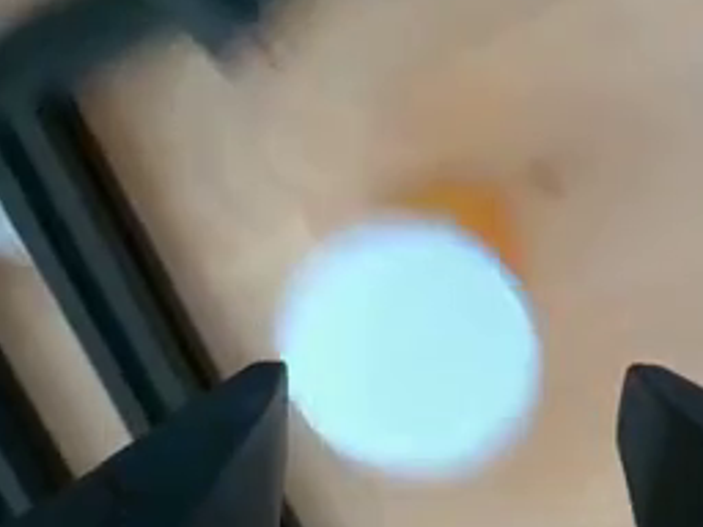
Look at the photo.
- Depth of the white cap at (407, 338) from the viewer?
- It's about 15.3 cm away.
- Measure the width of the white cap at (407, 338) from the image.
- 4.5 cm or so.
